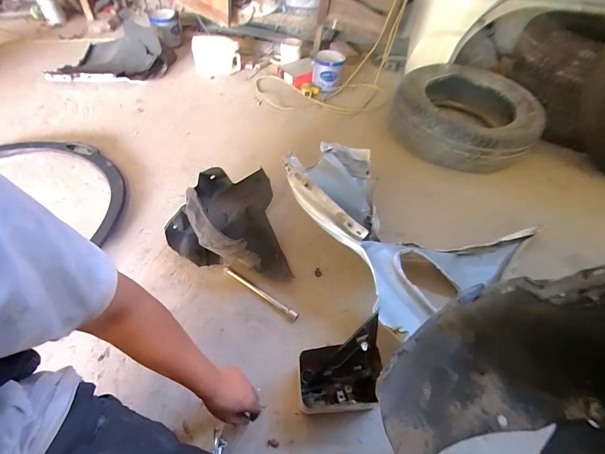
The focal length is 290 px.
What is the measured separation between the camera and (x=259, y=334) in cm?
72.1

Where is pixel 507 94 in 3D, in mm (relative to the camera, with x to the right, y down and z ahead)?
(914, -592, 1290)

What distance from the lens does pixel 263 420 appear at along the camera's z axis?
0.604 meters

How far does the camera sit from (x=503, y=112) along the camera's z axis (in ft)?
4.312

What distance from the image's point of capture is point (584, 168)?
1209mm

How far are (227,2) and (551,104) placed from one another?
1689mm

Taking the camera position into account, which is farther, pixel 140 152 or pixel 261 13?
pixel 261 13

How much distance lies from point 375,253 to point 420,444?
0.404 meters

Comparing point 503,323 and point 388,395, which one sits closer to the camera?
point 388,395

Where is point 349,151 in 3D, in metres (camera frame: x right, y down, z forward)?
(0.155, -0.248, 0.954)

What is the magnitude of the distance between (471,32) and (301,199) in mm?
1520

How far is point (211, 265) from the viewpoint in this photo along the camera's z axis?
0.822m

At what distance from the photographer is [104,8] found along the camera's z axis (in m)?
1.758

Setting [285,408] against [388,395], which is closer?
[388,395]

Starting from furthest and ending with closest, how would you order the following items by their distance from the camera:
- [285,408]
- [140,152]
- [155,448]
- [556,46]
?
[556,46], [140,152], [285,408], [155,448]

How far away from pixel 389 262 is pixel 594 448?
43.1cm

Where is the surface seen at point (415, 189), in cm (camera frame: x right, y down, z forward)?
(47.7, -15.9, 122.7)

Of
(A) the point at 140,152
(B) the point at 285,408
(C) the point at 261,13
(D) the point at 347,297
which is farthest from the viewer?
(C) the point at 261,13

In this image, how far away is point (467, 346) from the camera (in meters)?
0.413

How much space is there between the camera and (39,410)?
1.087 ft

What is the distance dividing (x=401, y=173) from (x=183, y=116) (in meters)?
1.015

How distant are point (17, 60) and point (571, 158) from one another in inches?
101.39

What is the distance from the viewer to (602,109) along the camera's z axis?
1.080m
